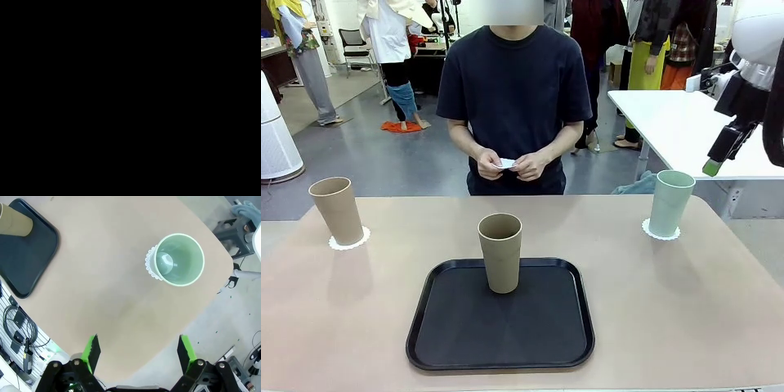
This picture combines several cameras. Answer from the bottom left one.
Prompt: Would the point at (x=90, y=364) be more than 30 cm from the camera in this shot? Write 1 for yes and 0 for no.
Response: 0

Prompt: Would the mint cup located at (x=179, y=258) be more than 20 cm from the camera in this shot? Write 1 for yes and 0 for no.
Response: 1

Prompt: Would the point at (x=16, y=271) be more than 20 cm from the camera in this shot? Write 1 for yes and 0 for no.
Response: 1

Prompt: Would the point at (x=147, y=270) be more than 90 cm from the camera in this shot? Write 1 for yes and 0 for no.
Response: 0

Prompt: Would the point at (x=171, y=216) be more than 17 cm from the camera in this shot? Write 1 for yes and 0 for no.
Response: 1

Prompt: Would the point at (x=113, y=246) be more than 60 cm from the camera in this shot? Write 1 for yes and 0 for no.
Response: 0

